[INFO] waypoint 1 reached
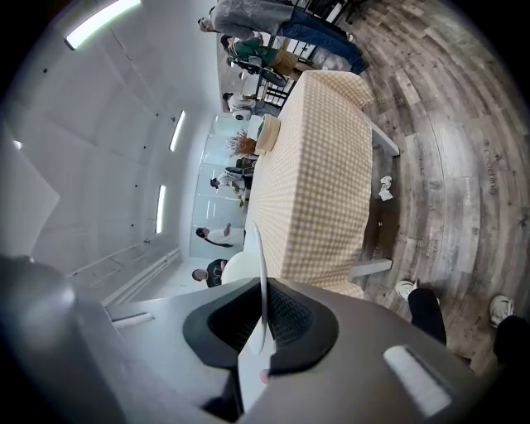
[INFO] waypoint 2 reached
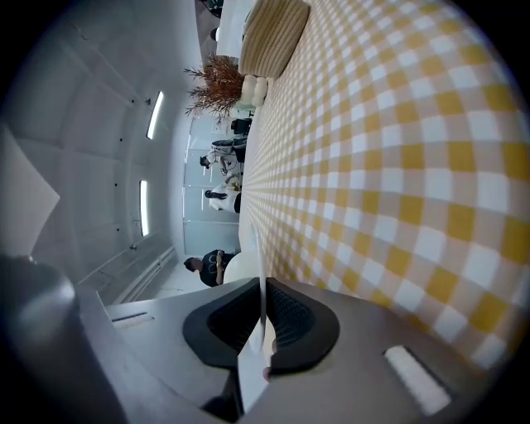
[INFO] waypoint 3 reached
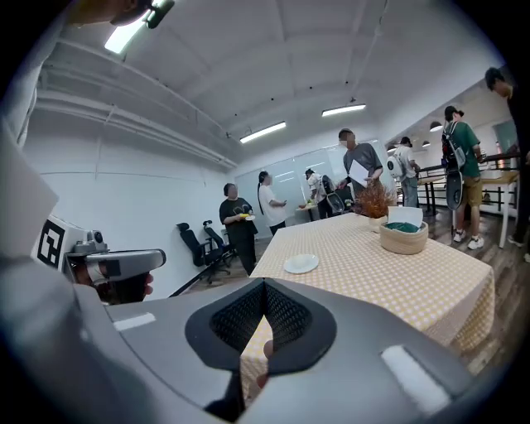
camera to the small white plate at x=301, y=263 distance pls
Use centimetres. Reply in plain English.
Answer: It's about 52.6 cm away.
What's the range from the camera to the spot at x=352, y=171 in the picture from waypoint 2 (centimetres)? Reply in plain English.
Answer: I'd say 6.3 cm.
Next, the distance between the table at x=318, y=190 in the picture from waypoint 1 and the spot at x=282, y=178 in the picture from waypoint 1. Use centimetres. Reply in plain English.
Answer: Best guess: 13.7 cm.
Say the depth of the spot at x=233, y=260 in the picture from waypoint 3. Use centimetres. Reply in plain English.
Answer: Around 291.2 cm.
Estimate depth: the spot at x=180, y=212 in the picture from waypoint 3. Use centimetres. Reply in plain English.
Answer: Maybe 224.3 cm.
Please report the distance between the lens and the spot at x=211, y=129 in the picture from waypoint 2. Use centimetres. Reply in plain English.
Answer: Estimated at 312.4 cm.
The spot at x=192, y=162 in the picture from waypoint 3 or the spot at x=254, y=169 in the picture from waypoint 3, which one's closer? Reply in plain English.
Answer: The spot at x=192, y=162 in the picture from waypoint 3 is closest.
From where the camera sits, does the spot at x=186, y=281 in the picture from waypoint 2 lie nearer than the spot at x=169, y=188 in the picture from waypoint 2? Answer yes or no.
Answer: Yes.
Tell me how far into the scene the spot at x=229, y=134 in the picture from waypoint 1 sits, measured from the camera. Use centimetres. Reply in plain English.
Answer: It's 394.0 cm away.
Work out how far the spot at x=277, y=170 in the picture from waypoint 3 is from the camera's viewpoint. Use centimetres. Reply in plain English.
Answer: 393.5 cm or so.
